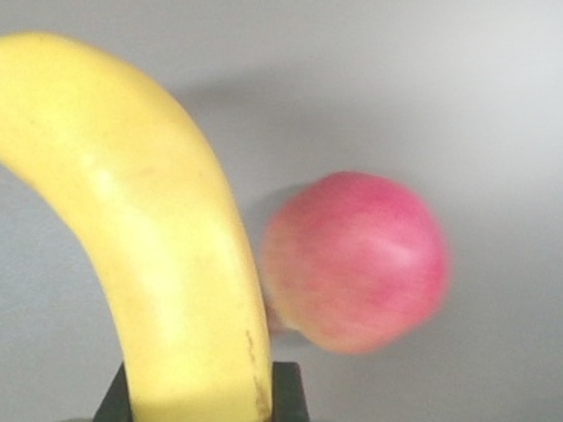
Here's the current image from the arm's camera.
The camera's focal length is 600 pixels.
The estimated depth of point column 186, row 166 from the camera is 128 millimeters.
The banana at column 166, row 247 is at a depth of 123 millimeters.
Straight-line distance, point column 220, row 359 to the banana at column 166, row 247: 27 millimeters.
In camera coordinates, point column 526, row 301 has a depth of 299 millimeters.
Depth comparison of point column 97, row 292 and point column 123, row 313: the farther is point column 97, row 292.
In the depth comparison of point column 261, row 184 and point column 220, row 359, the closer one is point column 220, row 359.
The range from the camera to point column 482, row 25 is 293 millimeters.
